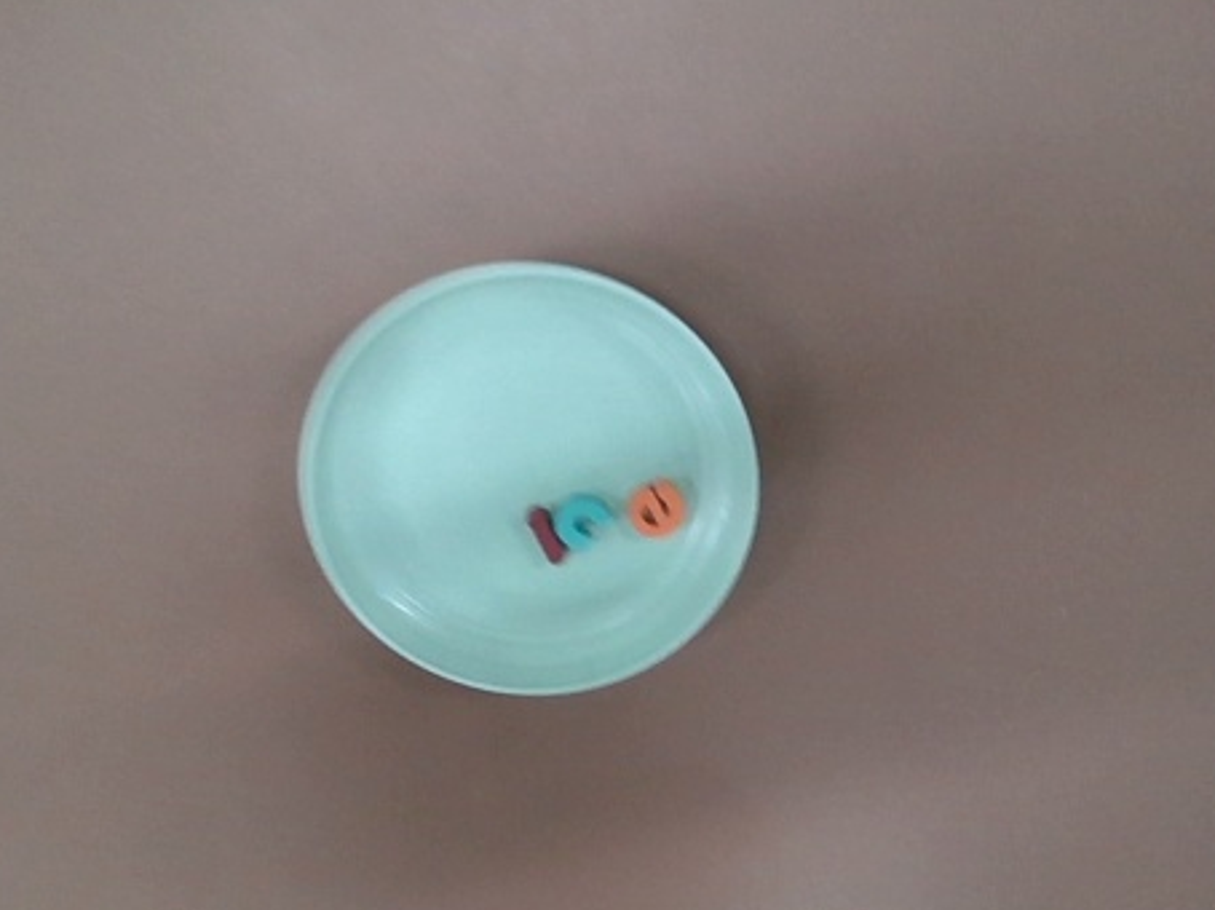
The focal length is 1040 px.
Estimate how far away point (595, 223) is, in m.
0.433
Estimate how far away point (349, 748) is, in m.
0.528
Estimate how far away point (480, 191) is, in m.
0.427
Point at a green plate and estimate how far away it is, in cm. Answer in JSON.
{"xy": [507, 389], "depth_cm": 45.4}
